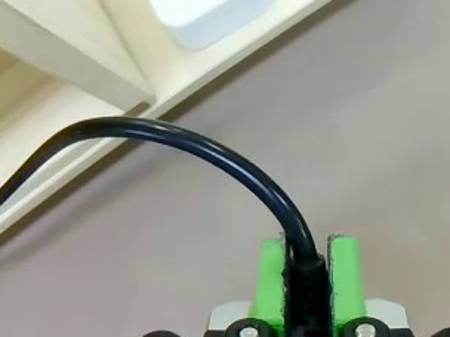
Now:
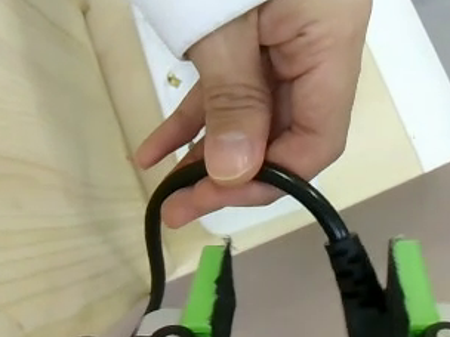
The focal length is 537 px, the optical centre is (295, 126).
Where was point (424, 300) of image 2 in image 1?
on the gripper
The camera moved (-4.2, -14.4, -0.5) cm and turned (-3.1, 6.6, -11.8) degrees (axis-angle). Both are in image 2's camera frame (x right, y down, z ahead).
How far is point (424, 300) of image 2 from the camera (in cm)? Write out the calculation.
Match in image 1: it moves with the camera, so can't triangulate
Depth ~ 11.2 cm
